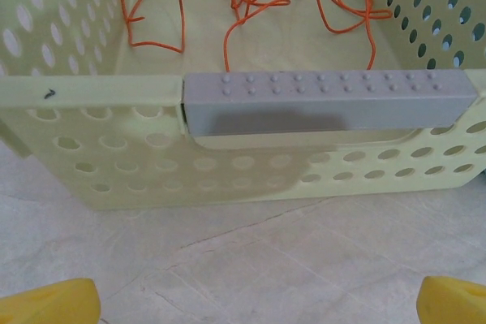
<question>left or right for the yellow basket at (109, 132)</question>
<answer>With the gripper as reference, the yellow basket sits to the left.</answer>
<question>Give the up/down error between the gripper's forward axis and the yellow basket, measured in the wrist camera view. (Unit: inches)</question>
<answer>According to the wrist camera, the yellow basket sits relative to the claw's center line at 1.7 inches up.</answer>
<question>Depth to the yellow basket, please. (Unit: inches)</question>
<answer>From the viewpoint of this photo, the yellow basket is 3.7 inches away.</answer>
